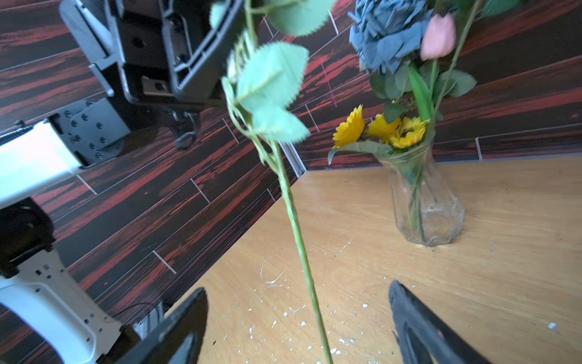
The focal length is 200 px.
Q: Which is closer: the point at (57, 218), the point at (382, 217)?
A: The point at (382, 217)
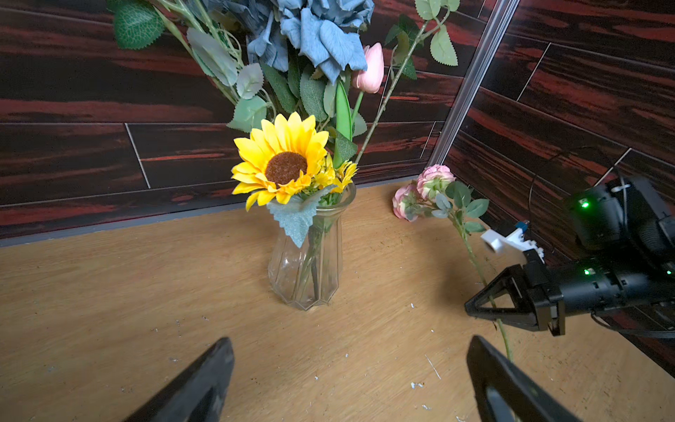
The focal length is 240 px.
Q: Which is closer: the point at (489, 403), the point at (443, 161)?
A: The point at (489, 403)
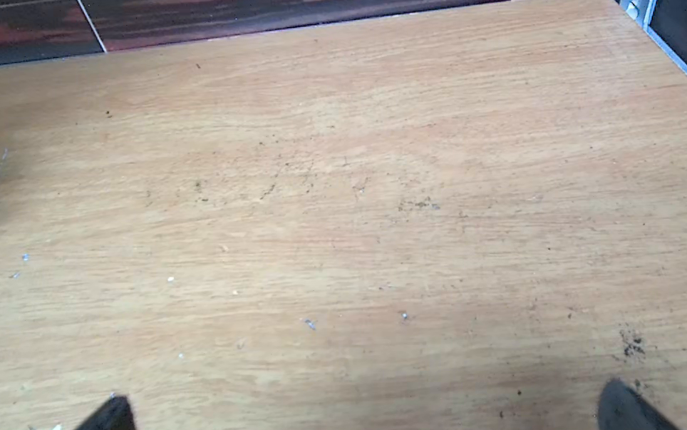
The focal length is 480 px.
Q: Which is closer: the point at (558, 123), the point at (194, 315)?
A: The point at (194, 315)
